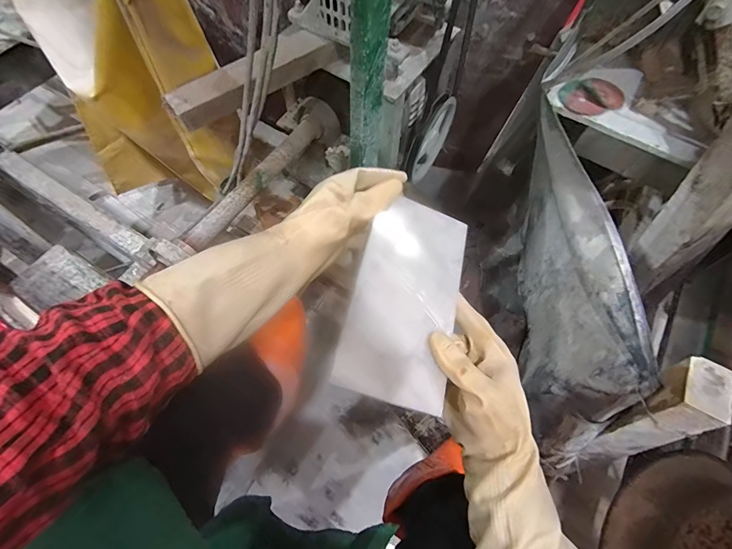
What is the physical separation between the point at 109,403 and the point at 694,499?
79.8 centimetres

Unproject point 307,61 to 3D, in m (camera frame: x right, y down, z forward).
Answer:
(-0.109, -0.393, 0.657)

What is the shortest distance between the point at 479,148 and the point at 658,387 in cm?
107.0

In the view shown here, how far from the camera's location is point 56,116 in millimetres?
1520

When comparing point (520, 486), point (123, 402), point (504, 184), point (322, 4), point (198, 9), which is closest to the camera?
point (123, 402)

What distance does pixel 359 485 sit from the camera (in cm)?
101.4

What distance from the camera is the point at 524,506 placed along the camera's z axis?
0.27 m

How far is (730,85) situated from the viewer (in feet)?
1.89

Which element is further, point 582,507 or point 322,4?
point 582,507

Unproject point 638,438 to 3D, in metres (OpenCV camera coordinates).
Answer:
(0.408, 0.246, 0.533)

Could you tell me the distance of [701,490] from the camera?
1.807ft

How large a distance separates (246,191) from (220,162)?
16.4cm

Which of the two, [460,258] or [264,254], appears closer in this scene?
[264,254]

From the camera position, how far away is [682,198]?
25.75 inches

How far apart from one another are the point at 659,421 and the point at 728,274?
481mm

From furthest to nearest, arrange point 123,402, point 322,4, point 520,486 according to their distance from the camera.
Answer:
point 322,4 → point 520,486 → point 123,402

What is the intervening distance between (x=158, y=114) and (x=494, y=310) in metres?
1.09

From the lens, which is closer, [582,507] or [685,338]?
[685,338]

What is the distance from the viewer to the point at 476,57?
3.239 ft

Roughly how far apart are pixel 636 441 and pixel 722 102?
57.1 cm

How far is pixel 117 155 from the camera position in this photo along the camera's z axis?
1.01m

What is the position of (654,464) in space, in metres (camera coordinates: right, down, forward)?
(0.464, 0.306, 0.572)

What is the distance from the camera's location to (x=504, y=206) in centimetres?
133.3
